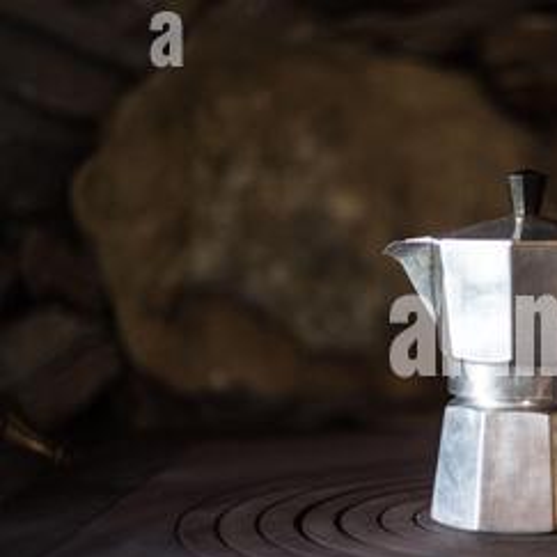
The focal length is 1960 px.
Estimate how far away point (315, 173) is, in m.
1.174
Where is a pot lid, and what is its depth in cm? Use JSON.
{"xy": [523, 216], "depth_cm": 81.9}
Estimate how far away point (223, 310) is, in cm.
117.8
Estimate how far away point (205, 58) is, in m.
1.170
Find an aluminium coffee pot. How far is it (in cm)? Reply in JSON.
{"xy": [514, 404], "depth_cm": 82.0}
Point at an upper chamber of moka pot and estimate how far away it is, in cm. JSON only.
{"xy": [498, 294], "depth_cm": 80.9}
